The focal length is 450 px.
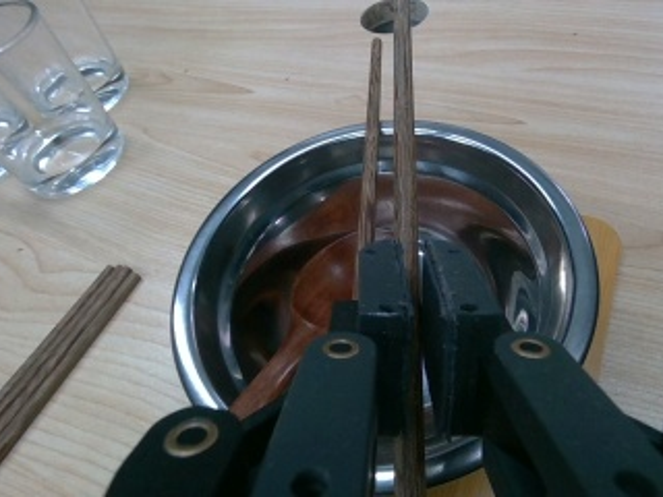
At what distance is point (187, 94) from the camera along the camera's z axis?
0.322m

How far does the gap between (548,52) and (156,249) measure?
0.254 m

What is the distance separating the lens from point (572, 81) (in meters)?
0.243

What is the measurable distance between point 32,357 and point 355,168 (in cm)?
16.9

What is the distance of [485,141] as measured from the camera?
16.3 cm

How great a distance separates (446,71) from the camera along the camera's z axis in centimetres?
27.3

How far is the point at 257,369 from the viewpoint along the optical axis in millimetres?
154

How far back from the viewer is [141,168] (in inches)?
11.18

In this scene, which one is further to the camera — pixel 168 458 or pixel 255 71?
pixel 255 71

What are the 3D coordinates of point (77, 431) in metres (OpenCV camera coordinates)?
(-0.103, 0.075, 0.193)

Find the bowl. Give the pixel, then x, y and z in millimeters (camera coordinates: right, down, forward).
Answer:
(556, 239), at (72, -3, 139)

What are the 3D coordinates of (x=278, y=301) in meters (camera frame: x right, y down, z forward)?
(-0.020, 0.021, 0.177)

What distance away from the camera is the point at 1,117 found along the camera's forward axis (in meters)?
0.241

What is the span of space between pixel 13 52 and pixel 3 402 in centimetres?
16.1

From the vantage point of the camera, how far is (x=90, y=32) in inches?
12.34

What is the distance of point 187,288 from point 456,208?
0.342 ft

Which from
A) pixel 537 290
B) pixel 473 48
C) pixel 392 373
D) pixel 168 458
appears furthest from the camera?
pixel 473 48

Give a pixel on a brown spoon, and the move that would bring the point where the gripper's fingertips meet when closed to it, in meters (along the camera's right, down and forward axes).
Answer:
(318,280), offset (-0.024, 0.006, 0.067)

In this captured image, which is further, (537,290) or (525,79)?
(525,79)
